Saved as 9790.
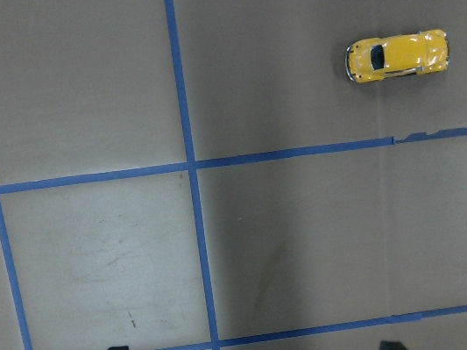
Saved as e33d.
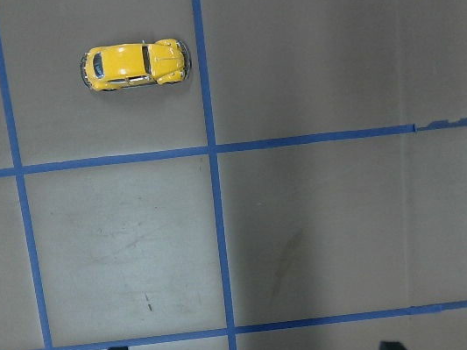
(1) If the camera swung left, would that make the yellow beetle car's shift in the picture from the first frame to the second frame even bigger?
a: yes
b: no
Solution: b
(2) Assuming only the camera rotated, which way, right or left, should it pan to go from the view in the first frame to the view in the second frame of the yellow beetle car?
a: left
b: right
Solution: b
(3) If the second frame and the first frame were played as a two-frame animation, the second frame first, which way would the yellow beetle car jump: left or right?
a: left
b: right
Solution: b
